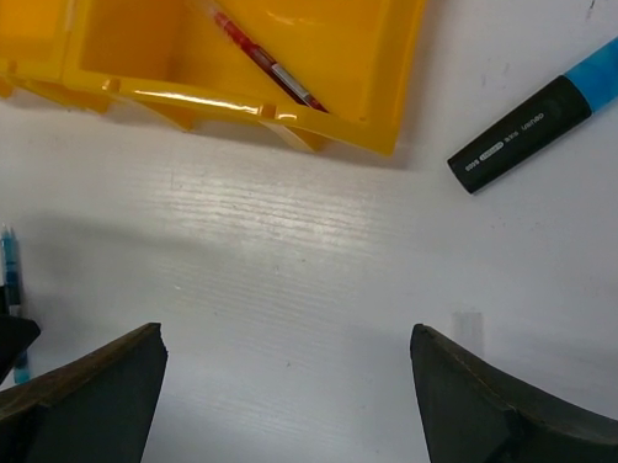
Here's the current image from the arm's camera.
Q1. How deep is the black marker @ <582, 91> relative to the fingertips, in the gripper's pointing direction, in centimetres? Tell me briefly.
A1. Looking down the gripper's axis, the fingertips are behind the black marker @ <582, 91> by 15.1 cm.

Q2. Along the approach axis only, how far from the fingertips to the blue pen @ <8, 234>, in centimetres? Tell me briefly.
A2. The approach-axis offset between the TCP and the blue pen @ <8, 234> is 17.8 cm.

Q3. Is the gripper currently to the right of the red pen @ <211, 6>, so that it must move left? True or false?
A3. True.

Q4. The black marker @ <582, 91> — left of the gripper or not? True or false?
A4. False.

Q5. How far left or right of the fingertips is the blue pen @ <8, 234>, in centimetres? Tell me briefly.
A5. The side-to-side move that centers the gripper on the blue pen @ <8, 234> is 22.4 cm left.

